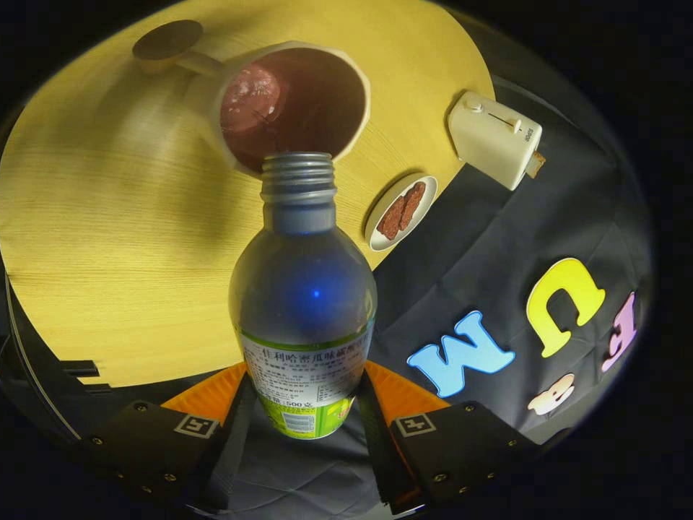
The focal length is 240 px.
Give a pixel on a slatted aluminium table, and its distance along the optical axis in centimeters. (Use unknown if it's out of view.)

unknown

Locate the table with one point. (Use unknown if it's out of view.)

column 115, row 238

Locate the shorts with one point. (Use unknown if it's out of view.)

unknown

